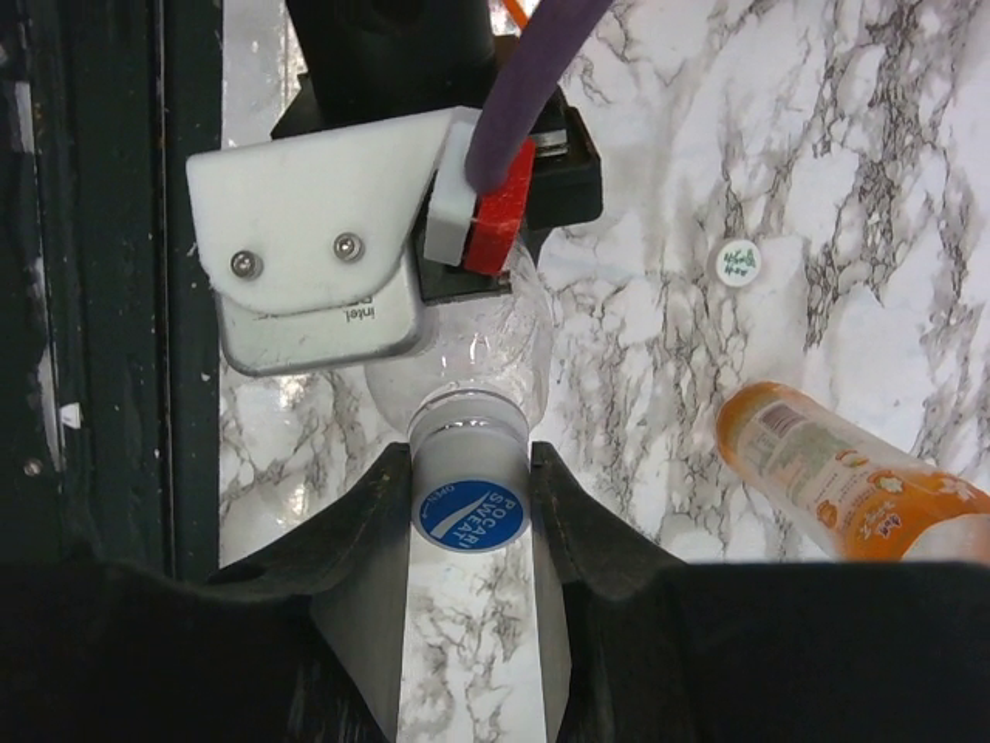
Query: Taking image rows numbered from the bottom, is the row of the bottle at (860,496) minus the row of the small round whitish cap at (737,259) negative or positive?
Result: negative
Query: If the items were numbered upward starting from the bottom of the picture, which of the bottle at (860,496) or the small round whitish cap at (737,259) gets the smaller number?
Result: the bottle
